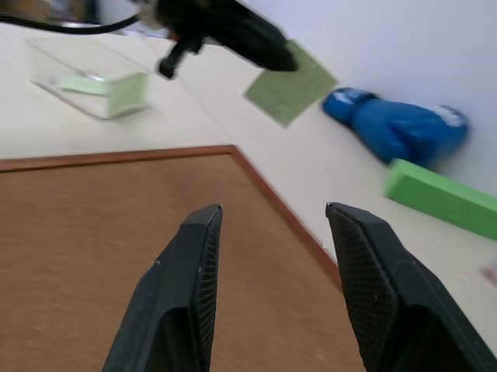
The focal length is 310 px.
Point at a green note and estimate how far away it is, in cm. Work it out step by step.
Location: (283, 94)
Opposite edges: (268, 114), (315, 60)
Apparent size = √((315 - 268)² + (114 - 60)²) = 72 px
True size ≈ 6.4 cm
Distance = focal length · true size / apparent size = 310 · 6.4 / 72 = 27.6 cm
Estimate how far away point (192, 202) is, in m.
0.32
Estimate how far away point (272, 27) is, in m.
0.24
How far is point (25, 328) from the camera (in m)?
0.19
